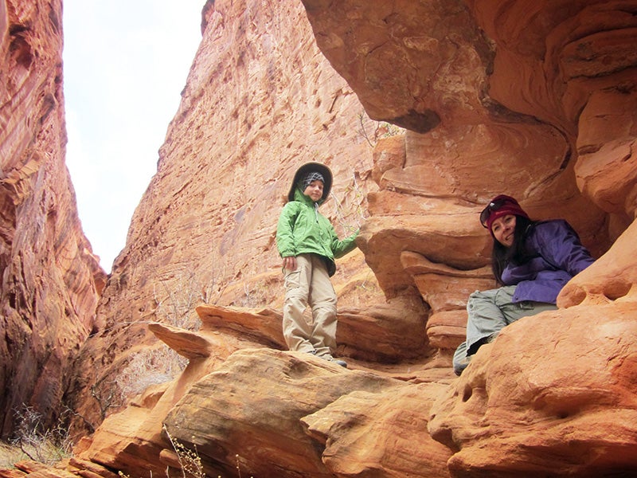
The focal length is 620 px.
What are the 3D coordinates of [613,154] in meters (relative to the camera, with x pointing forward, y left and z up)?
(4.42, -2.09, 0.60)

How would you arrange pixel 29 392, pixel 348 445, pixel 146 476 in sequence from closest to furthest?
pixel 348 445, pixel 146 476, pixel 29 392

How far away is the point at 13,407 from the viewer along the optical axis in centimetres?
1422

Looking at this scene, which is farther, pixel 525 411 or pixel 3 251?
pixel 3 251

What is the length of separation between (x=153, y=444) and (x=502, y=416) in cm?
384

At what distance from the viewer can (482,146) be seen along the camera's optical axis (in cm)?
654

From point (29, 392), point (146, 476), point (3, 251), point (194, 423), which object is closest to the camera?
point (194, 423)

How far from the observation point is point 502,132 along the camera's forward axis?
6328 mm

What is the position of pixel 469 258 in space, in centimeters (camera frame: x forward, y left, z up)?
(618, -150, -19)

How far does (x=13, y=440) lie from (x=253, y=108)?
418 inches

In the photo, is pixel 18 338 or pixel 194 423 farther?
pixel 18 338

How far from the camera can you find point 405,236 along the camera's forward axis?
620 cm

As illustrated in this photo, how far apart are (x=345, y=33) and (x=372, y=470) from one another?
155 inches

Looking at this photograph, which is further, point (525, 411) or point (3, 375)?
point (3, 375)

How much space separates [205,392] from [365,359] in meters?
2.18

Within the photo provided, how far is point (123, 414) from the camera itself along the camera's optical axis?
7.17 m

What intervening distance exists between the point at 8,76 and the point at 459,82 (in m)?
11.6

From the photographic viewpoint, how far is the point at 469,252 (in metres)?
6.12

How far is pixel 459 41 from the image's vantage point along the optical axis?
5758 millimetres

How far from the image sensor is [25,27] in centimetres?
1470

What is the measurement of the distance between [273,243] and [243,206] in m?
2.87

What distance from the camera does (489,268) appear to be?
20.1 feet

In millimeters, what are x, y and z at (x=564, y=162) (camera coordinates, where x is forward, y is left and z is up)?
(5984, -2360, 738)
